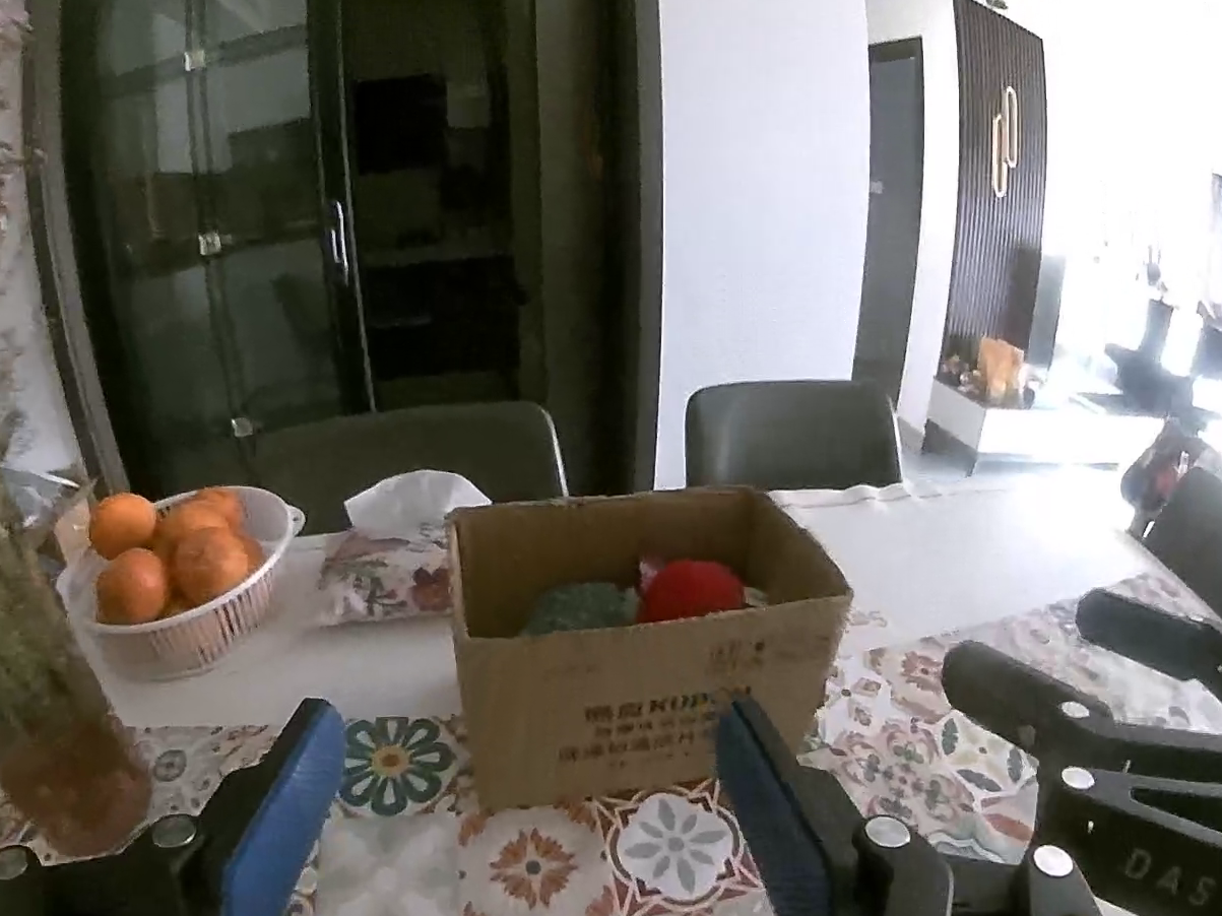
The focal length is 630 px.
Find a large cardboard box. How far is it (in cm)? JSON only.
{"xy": [567, 715], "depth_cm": 34.5}
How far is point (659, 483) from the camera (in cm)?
166.6
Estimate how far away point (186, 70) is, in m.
1.02
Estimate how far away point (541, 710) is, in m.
0.34
